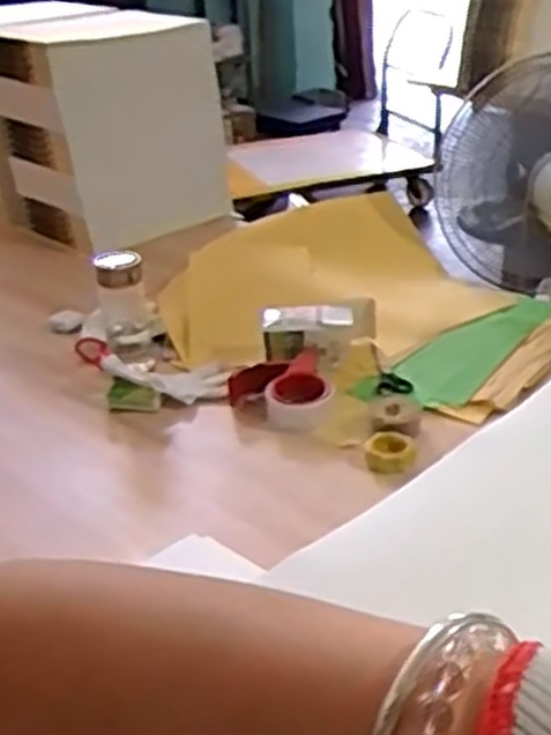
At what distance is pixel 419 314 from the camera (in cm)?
155.3

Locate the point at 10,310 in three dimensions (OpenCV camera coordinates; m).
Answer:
(-0.452, -0.097, 1.677)

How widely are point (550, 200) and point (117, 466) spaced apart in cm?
81.3

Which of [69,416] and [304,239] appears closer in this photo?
[69,416]

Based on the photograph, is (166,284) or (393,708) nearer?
(393,708)

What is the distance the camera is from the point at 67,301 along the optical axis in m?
1.61

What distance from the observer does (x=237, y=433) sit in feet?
4.26

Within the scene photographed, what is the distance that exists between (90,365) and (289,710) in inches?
49.80

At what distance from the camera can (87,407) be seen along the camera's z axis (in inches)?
54.59

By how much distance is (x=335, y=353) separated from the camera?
141.6 centimetres

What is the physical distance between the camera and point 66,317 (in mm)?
1585

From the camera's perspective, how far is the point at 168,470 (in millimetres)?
1291

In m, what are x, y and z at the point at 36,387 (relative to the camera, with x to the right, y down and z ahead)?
(-0.371, 0.033, 1.510)

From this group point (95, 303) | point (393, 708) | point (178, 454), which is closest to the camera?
point (393, 708)

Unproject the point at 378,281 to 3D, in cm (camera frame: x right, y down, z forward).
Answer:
(18.3, -15.2, 164.0)

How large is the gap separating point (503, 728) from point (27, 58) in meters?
1.81

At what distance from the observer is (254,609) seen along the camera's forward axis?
10.61 inches

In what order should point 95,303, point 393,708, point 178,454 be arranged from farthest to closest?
1. point 95,303
2. point 178,454
3. point 393,708

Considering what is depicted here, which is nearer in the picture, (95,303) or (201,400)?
(201,400)

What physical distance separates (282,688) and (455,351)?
124.3 cm

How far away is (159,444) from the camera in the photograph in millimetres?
1306

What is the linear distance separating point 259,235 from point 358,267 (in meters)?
0.18

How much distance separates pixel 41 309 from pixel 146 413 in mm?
418
